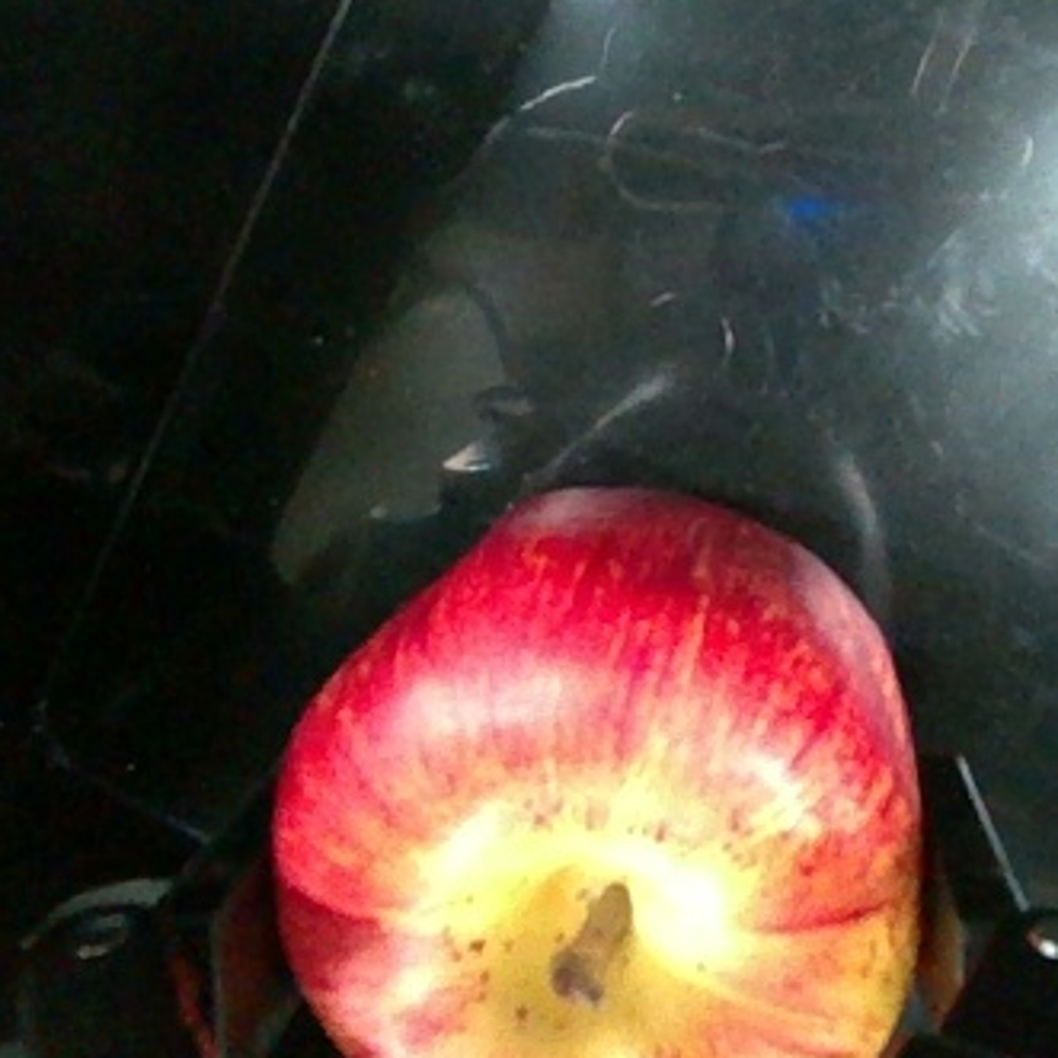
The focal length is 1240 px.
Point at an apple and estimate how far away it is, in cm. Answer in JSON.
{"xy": [599, 813], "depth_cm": 11.3}
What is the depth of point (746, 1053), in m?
0.115
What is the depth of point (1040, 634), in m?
0.173
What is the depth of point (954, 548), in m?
0.172
